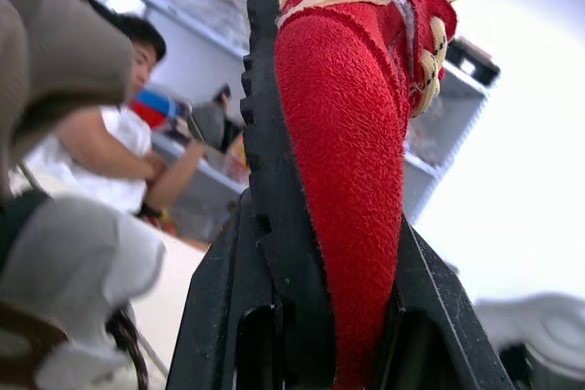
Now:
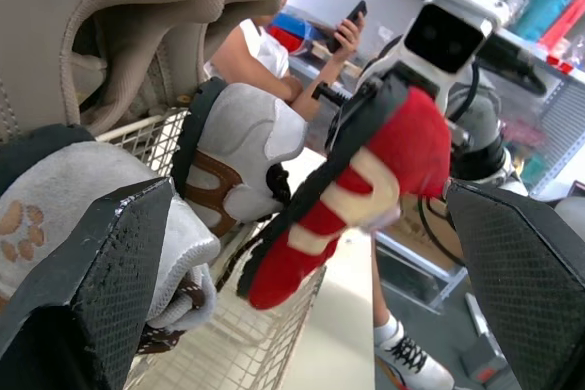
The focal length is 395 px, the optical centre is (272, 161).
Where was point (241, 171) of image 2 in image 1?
[65, 323]
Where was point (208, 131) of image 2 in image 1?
[14, 267]
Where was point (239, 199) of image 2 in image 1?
[61, 365]
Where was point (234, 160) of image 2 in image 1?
[54, 308]
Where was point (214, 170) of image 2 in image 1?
[20, 327]
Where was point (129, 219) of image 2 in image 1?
on the gripper
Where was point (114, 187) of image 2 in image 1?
out of view
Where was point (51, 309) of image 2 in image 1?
on the gripper
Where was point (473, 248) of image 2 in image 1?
on the gripper
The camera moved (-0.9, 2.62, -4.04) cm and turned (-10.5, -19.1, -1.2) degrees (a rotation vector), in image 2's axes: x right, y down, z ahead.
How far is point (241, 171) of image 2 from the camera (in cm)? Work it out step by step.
Same point in image 1: (65, 323)
Lens distortion: small
With the camera's turn undone = (65, 323) rotated by (10.5, 19.1, 1.2) degrees = (217, 229)
Shift in y = 229 - 171 = 58 px
Pixels from centre = 229 - 161 = 68 px
Depth = (focal length * move down - pixels from centre * move ahead) / shift = (395 * 2.62 - 68 * (-4.04)) / 58 = (1034.9 - (-274.72)) / 58 = 1309.62 / 58 = 22.6 cm
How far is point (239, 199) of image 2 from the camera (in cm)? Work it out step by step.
Same point in image 1: (61, 365)
Lens distortion: small
With the camera's turn undone = (61, 365) rotated by (10.5, 19.1, 1.2) degrees = (215, 262)
Shift in y = 262 - 199 = 63 px
Pixels from centre = 262 - 161 = 101 px
Depth = (focal length * move down - pixels from centre * move ahead) / shift = (395 * 2.62 - 101 * (-4.04)) / 63 = (1034.9 - (-408.04)) / 63 = 1442.94 / 63 = 22.9 cm
